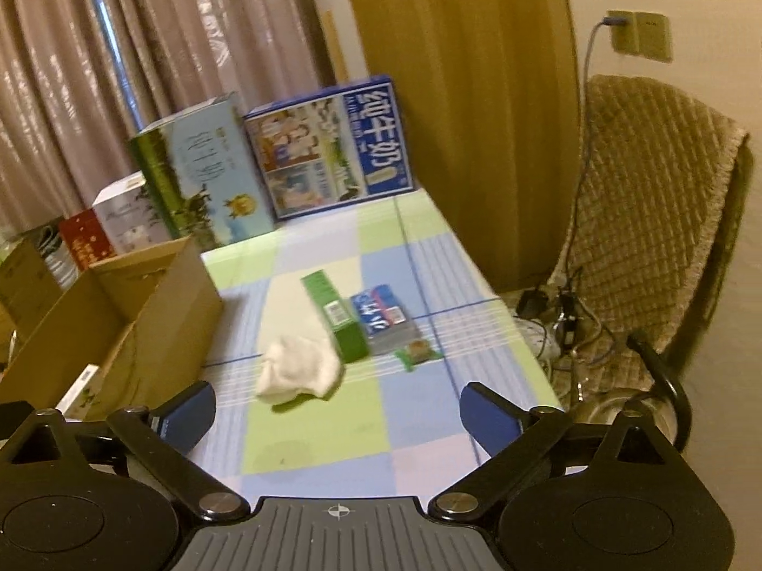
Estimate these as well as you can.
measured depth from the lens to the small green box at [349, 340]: 44.0 centimetres
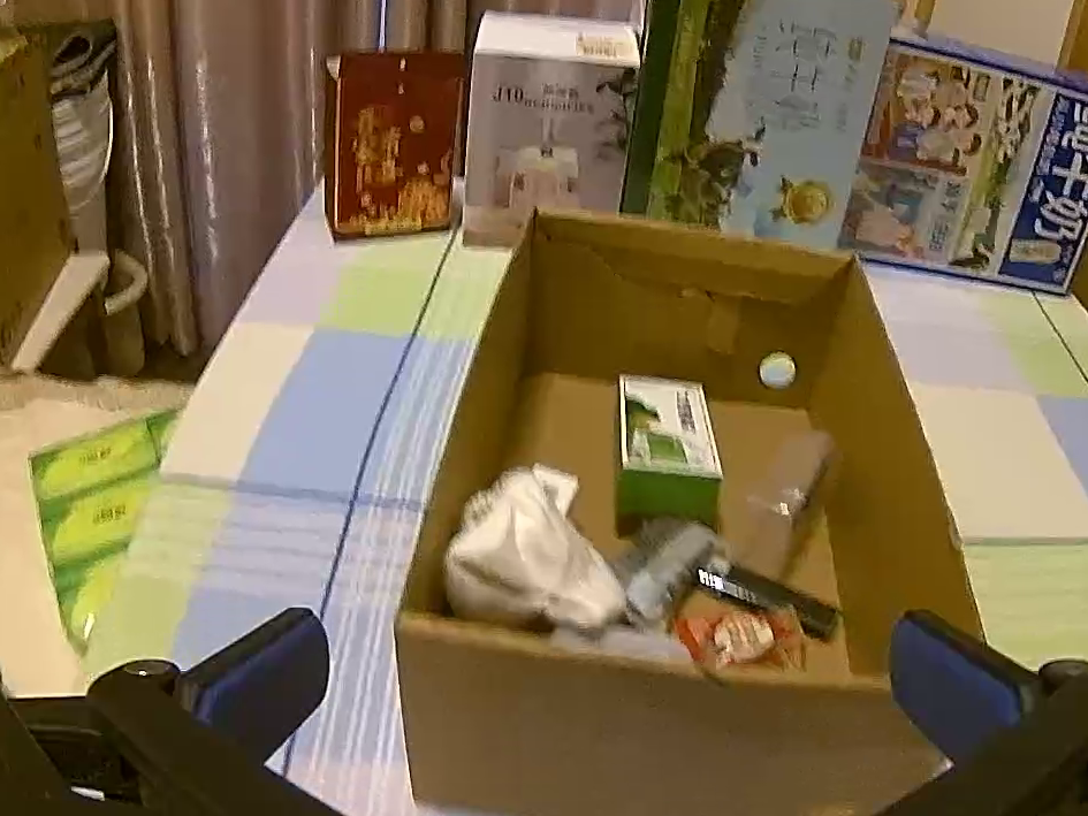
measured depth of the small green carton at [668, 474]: 46.6 centimetres
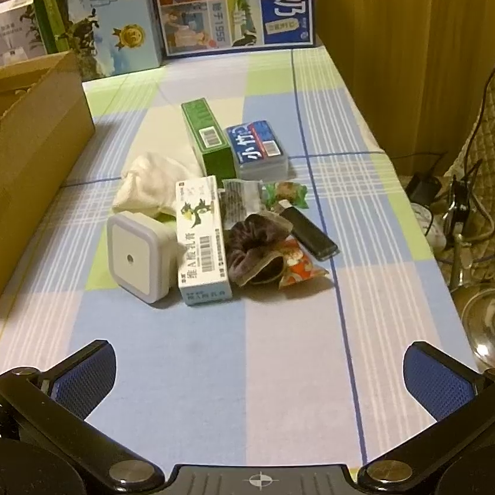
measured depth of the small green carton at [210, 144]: 43.7 centimetres
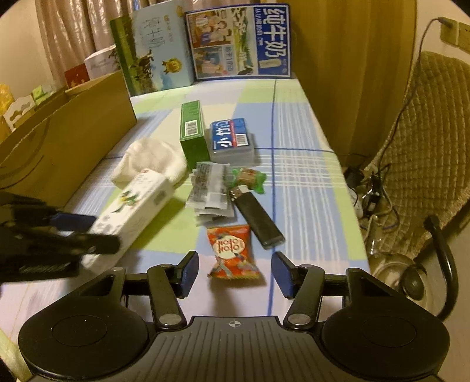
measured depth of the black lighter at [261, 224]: 21.1 centimetres
